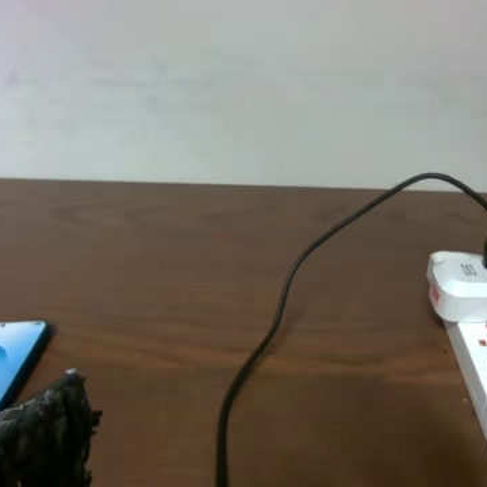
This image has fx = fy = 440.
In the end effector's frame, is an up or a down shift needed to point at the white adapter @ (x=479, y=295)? down
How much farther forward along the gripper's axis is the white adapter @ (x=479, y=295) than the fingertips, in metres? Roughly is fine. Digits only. 0.21
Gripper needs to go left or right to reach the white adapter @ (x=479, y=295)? right
